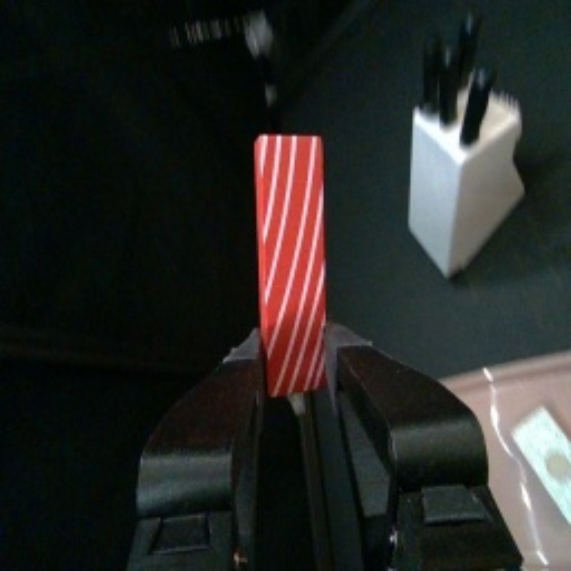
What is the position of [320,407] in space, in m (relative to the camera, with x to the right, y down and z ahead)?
(0.051, 0.136, 0.535)

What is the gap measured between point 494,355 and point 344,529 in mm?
257

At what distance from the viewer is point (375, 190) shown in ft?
1.789

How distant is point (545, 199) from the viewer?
0.383 m

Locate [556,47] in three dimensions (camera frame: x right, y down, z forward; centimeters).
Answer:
(31.5, -21.0, 40.5)

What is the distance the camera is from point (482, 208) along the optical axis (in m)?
0.368

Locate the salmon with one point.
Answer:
(291, 246)

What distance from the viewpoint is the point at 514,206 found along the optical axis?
402 mm

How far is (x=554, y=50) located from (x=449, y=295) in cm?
24.4

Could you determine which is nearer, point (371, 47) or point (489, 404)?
point (489, 404)

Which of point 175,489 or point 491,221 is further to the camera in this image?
point 491,221

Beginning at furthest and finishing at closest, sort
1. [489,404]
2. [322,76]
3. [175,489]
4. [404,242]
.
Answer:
[322,76] → [404,242] → [489,404] → [175,489]

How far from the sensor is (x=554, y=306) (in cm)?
35.9

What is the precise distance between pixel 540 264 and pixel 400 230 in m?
0.174

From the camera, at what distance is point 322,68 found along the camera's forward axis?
0.690 meters

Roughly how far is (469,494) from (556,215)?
404 millimetres

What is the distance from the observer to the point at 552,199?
379 millimetres

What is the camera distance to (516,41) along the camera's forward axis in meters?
0.436
